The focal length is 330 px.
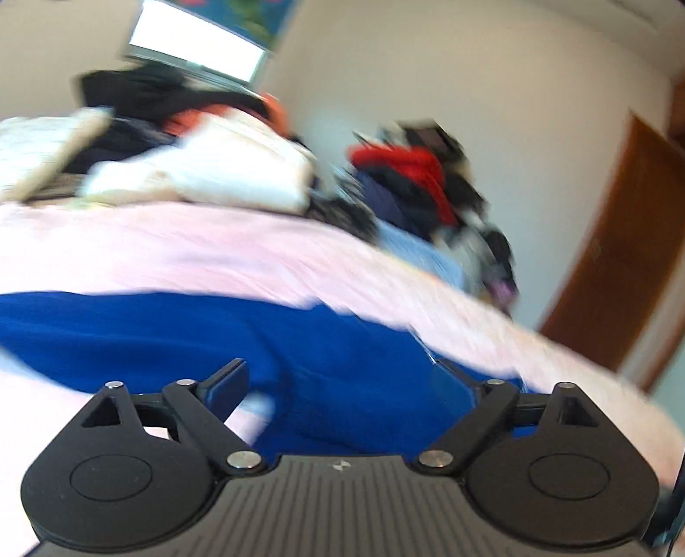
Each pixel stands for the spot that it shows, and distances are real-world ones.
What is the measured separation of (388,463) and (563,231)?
8.238ft

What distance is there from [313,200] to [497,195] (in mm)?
1807

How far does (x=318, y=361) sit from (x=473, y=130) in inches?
91.55

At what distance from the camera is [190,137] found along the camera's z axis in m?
0.613

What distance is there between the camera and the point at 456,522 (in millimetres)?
40

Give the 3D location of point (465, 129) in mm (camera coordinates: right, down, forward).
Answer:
(898, -1091, 2090)

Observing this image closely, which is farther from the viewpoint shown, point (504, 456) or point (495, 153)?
point (495, 153)

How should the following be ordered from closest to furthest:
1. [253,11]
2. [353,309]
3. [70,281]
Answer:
[70,281] → [353,309] → [253,11]

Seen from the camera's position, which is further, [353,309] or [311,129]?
[311,129]

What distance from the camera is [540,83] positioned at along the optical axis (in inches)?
69.29

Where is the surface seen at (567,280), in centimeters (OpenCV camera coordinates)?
(166.6, 0.6, 200.8)

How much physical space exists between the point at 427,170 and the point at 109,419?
176.1cm

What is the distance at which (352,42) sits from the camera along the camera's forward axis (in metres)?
2.270

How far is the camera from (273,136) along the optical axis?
742 mm

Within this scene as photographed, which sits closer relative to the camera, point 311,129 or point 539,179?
point 539,179

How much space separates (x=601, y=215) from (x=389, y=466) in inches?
102.29

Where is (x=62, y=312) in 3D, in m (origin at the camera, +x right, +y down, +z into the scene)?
(-0.237, 0.027, 0.200)

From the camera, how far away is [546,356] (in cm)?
56.5

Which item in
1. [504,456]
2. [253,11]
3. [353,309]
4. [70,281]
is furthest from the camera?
[253,11]

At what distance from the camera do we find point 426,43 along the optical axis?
203.6cm

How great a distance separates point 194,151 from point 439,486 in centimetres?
69.5

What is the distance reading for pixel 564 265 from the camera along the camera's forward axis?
2.005 m

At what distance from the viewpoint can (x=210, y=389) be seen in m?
0.101
